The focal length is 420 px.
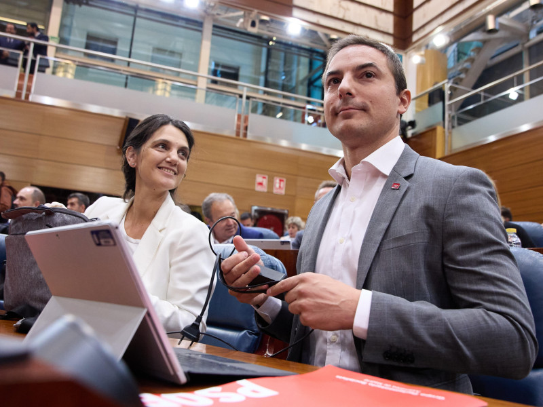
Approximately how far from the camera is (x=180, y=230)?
1611 millimetres

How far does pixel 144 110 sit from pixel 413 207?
6287 mm

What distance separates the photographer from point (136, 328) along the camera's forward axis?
1.82 ft

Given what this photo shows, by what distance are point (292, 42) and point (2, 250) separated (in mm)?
8734

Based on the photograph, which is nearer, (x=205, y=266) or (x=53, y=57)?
(x=205, y=266)

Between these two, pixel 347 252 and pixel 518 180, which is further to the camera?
pixel 518 180

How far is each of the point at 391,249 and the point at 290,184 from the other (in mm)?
6365

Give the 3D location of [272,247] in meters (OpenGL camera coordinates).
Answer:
(0.01, -0.30, -2.84)

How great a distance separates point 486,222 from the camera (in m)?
0.92

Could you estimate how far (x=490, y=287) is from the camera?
33.6 inches

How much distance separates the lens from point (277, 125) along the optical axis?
732 centimetres

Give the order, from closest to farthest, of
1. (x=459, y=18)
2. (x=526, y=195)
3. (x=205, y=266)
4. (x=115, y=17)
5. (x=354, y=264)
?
(x=354, y=264) < (x=205, y=266) < (x=526, y=195) < (x=459, y=18) < (x=115, y=17)

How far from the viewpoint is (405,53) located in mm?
8492

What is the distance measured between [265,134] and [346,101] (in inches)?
238

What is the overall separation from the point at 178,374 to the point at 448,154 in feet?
23.8

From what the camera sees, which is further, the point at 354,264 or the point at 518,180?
the point at 518,180

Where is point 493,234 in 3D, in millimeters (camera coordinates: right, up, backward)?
(487, -68, -914)

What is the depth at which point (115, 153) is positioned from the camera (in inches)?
258

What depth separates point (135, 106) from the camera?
6629 mm

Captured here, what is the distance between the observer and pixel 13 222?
1.40 m

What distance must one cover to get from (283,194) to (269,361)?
254 inches

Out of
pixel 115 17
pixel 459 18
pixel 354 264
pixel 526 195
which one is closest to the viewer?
pixel 354 264

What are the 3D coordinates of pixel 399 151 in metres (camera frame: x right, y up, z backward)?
(0.39, 0.16, -1.25)
